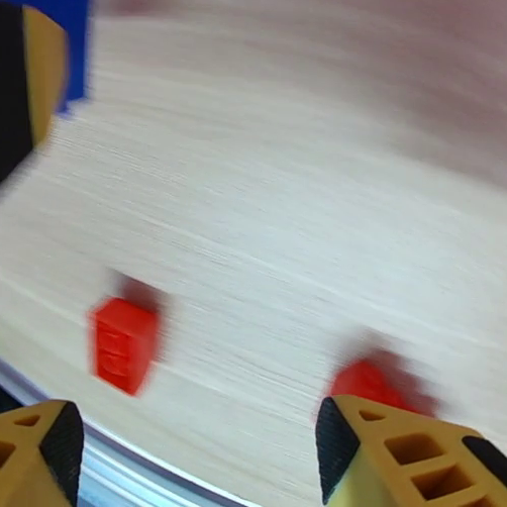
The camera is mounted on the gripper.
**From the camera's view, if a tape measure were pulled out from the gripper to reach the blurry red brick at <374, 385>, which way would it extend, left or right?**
right

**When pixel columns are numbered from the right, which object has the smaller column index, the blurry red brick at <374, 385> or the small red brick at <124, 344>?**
the blurry red brick

